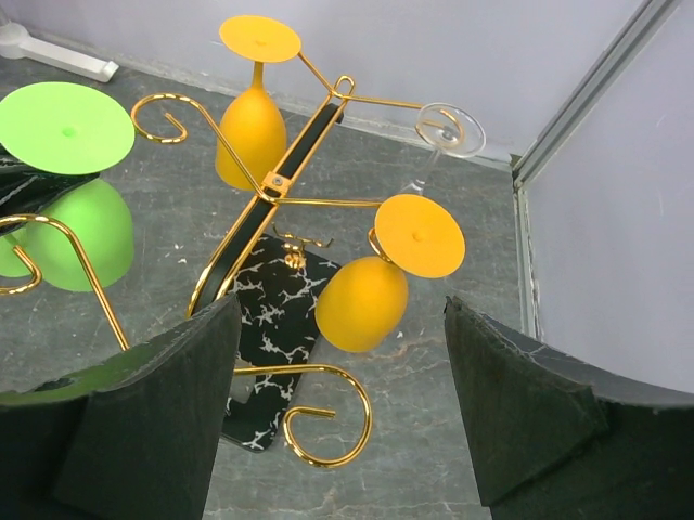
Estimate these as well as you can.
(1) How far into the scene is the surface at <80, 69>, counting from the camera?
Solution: 70.5 cm
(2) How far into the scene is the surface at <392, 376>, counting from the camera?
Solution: 55.3 cm
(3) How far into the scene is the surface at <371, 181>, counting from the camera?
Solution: 72.2 cm
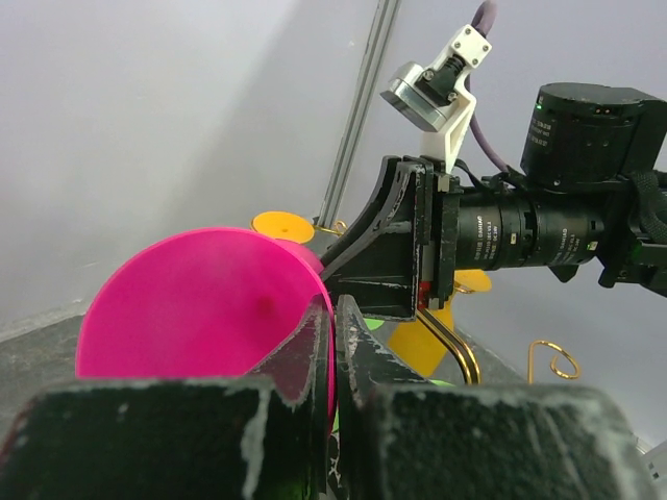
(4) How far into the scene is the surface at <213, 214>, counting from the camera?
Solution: 77.5 cm
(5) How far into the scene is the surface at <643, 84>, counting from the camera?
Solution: 61.4 cm
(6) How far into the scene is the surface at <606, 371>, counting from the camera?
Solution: 76.6 cm
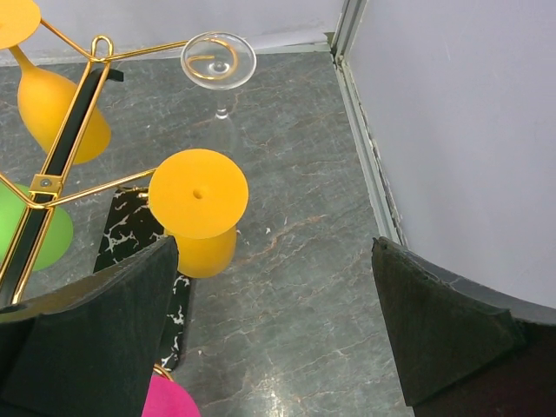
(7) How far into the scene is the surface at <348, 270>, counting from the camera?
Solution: 53.7 cm
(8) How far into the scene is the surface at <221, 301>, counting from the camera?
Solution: 50.3 cm
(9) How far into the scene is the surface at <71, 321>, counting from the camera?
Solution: 7.2 cm
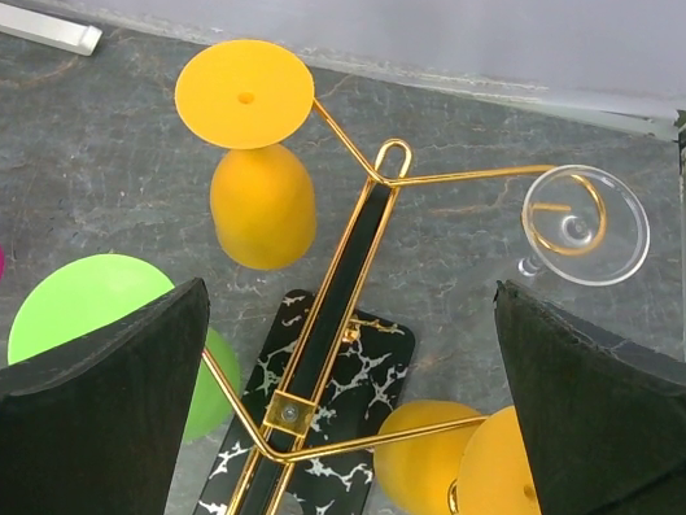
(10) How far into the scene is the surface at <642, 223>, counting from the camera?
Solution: 27.2 cm
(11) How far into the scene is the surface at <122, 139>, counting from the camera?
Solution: 59.4 cm
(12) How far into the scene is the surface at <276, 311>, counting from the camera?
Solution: 53.0 cm
